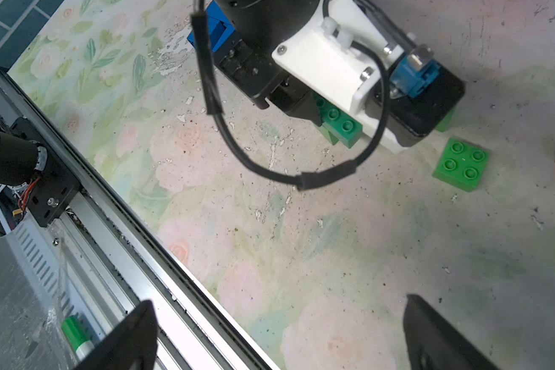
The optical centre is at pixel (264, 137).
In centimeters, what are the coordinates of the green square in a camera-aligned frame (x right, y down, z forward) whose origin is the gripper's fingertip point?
(15.8, -3.5, 14.7)
